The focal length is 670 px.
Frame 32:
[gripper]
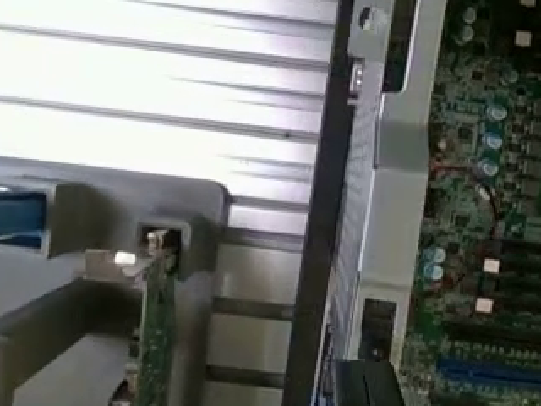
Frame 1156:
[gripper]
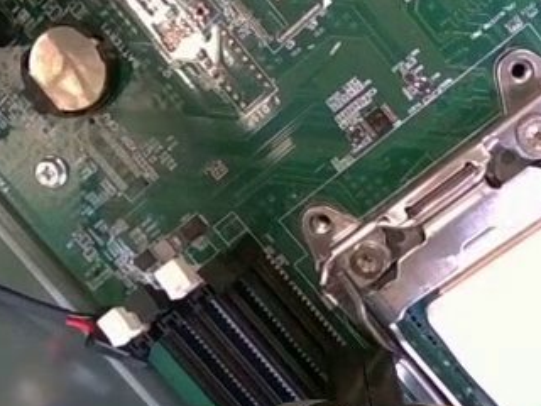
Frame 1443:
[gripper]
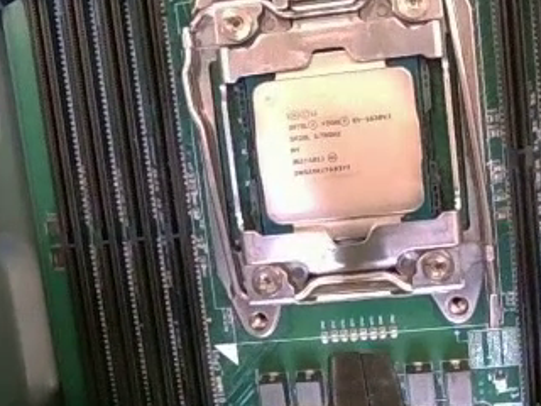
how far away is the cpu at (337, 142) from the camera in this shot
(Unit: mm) 175 mm
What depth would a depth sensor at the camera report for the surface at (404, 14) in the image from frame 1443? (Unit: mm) 169 mm
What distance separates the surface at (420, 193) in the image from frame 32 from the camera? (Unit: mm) 197 mm
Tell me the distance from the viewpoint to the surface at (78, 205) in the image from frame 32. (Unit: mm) 361 mm
